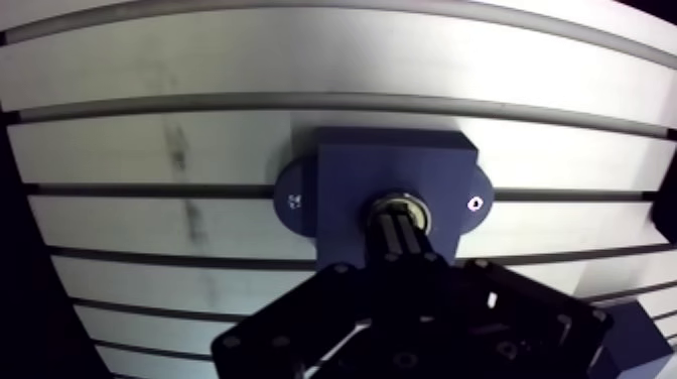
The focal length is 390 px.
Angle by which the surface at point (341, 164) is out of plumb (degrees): 88
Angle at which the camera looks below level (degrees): 61
